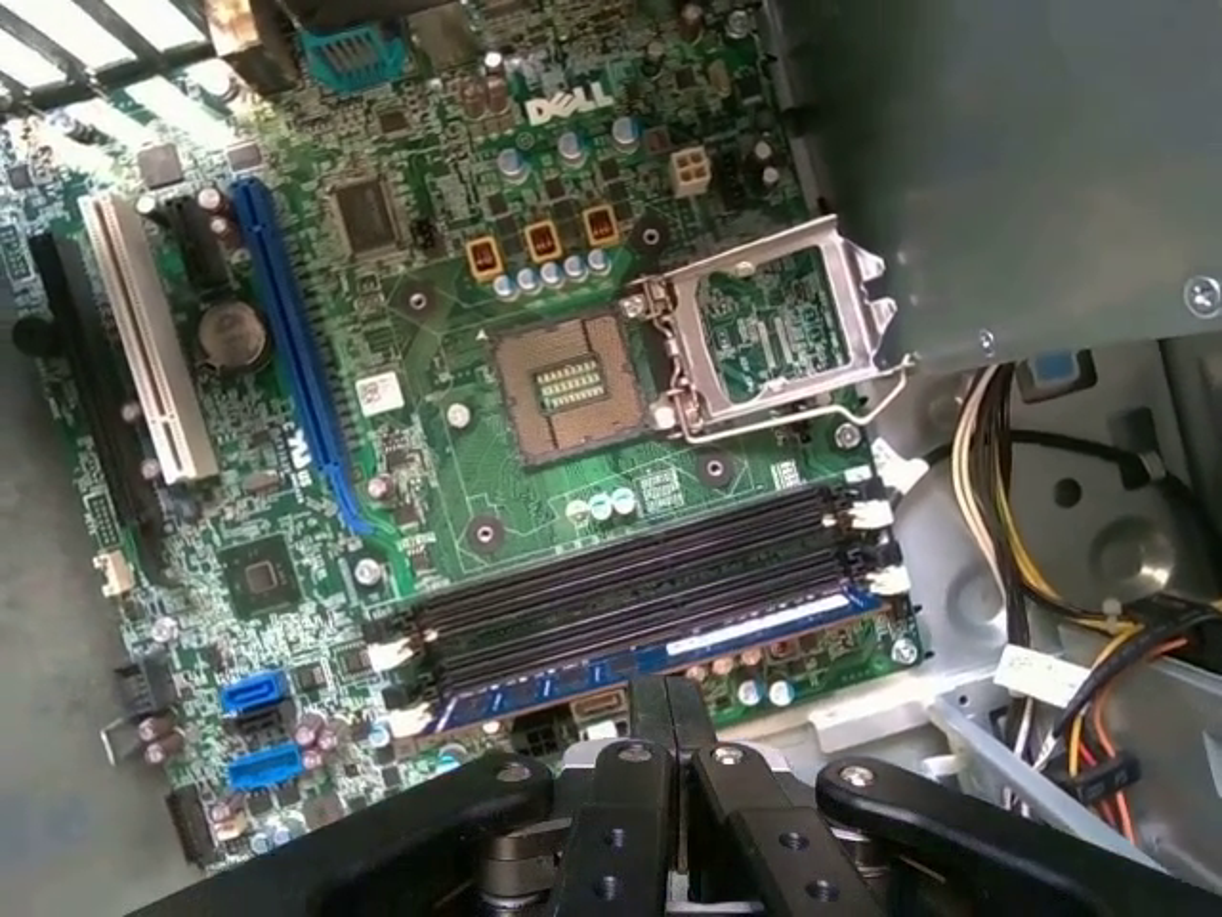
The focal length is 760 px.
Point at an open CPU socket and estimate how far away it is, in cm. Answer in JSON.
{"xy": [564, 383], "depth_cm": 23.6}
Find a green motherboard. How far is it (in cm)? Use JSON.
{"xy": [442, 287], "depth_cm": 23.4}
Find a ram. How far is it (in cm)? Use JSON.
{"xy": [650, 656], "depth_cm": 22.0}
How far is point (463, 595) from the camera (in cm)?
23.2
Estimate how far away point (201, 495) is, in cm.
23.5
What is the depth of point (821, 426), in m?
0.24
